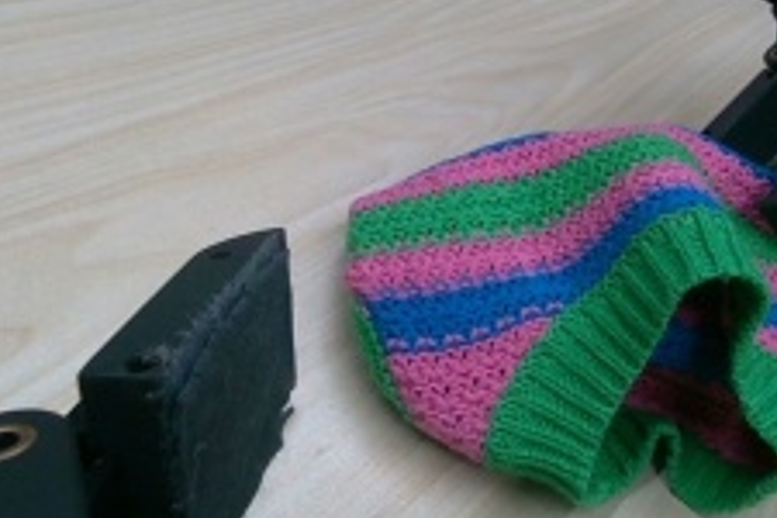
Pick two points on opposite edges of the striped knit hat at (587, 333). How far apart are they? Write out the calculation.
Actual span ≈ 9.4 cm
Edge pixels: (550, 135), (617, 491)
Span in pixels = √((617 - 550)² + (491 - 135)²) = 362 px
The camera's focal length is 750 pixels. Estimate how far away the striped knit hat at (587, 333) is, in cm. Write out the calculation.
Distance = focal length · actual span / span in pixels = 750 · 9.4 / 362 = 19.5 cm
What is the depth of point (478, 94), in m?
0.297
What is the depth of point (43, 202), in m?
0.198
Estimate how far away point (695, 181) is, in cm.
18.3
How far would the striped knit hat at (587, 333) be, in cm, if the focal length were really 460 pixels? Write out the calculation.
Distance = focal length · actual span / span in pixels = 460 · 9.4 / 362 = 11.9 cm
